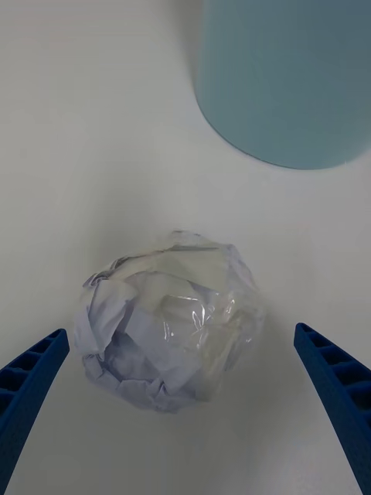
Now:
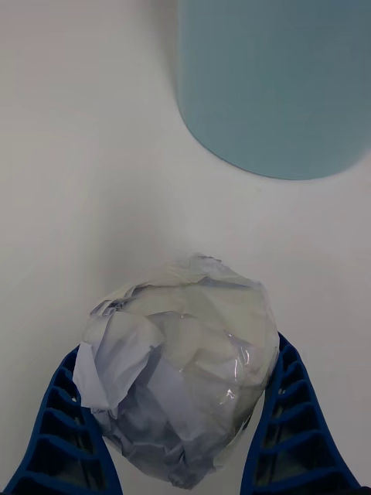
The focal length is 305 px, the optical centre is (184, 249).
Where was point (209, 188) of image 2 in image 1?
[220, 170]
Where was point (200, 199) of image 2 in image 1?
[211, 180]
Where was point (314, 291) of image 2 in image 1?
[311, 269]
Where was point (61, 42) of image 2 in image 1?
[83, 22]
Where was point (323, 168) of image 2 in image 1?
[326, 159]
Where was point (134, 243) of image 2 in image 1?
[149, 215]
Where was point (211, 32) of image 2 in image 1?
[236, 24]
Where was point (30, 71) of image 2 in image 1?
[53, 48]
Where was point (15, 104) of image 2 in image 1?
[38, 79]
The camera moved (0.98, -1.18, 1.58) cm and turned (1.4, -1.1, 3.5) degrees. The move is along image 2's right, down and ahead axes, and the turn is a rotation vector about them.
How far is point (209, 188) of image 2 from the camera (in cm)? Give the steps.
In image 1: (220, 170)
Lens distortion: small
Corrected for the turn = (220, 170) rotated by (-1.4, 1.1, -3.5) degrees = (221, 176)
Parallax in x = 221 - 209 = 12 px
Pixels from centre = 221 - 184 = 37 px
Depth = (focal length × move right - pixels from centre × move ahead) / parallax = (305 × 0.98 - 37 × 1.58) / 12 = (298.9 - 58.46) / 12 = 240.44 / 12 = 20.0 cm
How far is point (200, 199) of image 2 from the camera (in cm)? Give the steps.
In image 1: (211, 180)
Lens distortion: small
Corrected for the turn = (211, 180) rotated by (-1.4, 1.1, -3.5) degrees = (213, 186)
Parallax in x = 213 - 200 = 13 px
Pixels from centre = 213 - 184 = 29 px
Depth = (focal length × move right - pixels from centre × move ahead) / parallax = (305 × 0.98 - 29 × 1.58) / 13 = (298.9 - 45.82) / 13 = 253.08 / 13 = 19.5 cm
